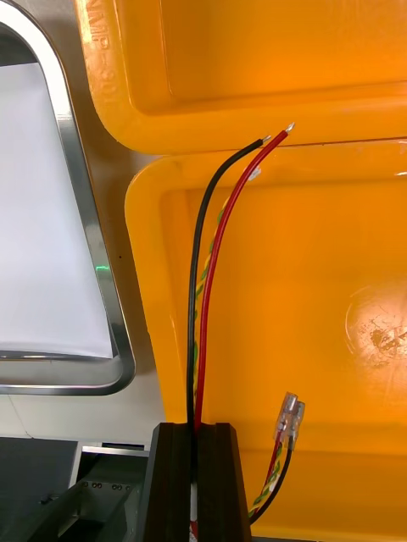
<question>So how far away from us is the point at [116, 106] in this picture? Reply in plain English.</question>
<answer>The distance from the camera to the point at [116, 106] is 13.3 centimeters.</answer>
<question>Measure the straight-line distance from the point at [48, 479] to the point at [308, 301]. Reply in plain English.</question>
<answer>The point at [48, 479] and the point at [308, 301] are 67.9 centimeters apart.</answer>
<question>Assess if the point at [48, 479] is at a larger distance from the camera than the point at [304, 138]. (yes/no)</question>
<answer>yes</answer>
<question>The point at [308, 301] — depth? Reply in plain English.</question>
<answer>The picture puts the point at [308, 301] at a depth of 24.1 centimeters.</answer>
